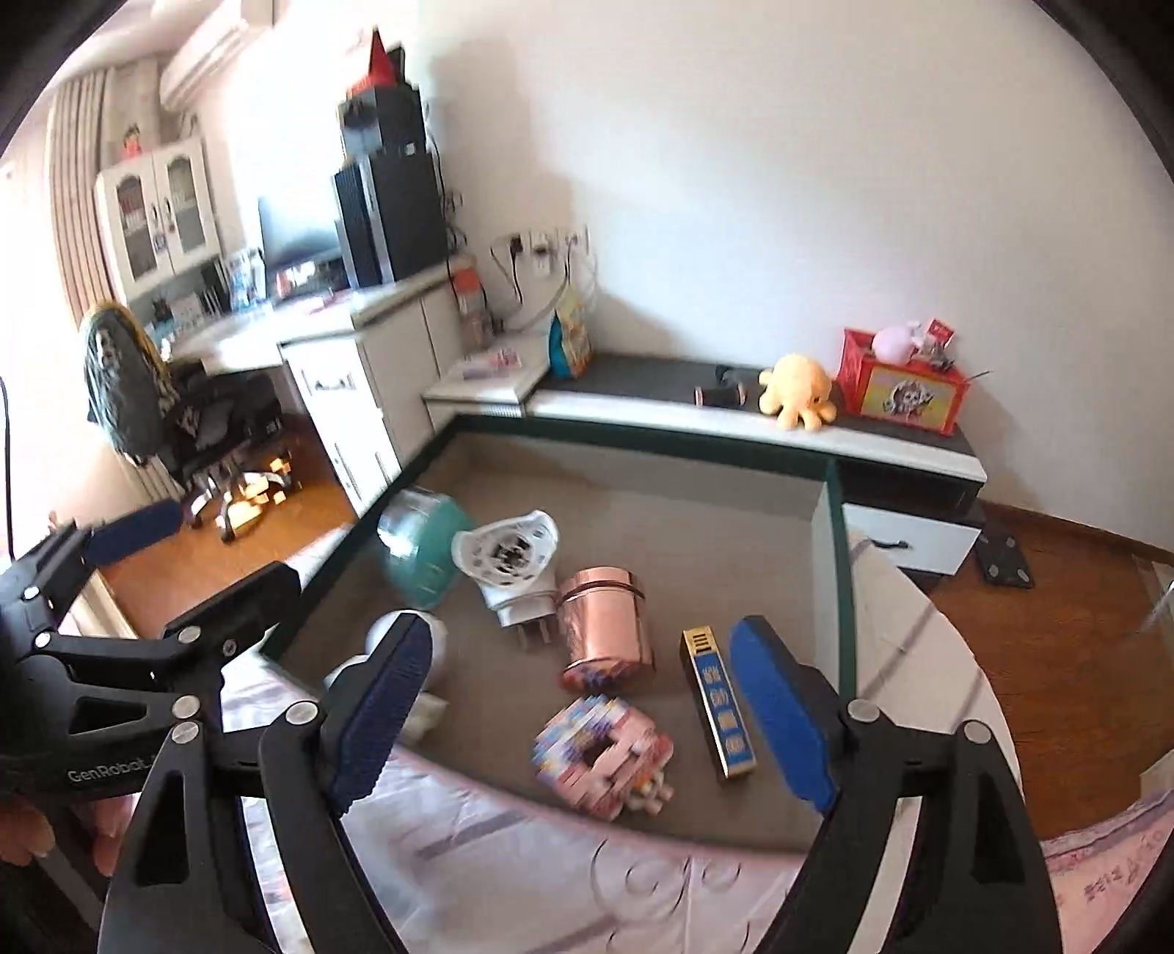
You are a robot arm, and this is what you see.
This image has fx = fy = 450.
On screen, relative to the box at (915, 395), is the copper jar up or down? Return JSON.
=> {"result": "down"}
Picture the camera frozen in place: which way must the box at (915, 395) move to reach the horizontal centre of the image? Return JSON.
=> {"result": "left"}
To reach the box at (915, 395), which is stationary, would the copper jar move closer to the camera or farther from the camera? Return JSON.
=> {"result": "farther"}
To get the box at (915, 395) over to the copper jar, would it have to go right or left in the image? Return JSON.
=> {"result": "left"}
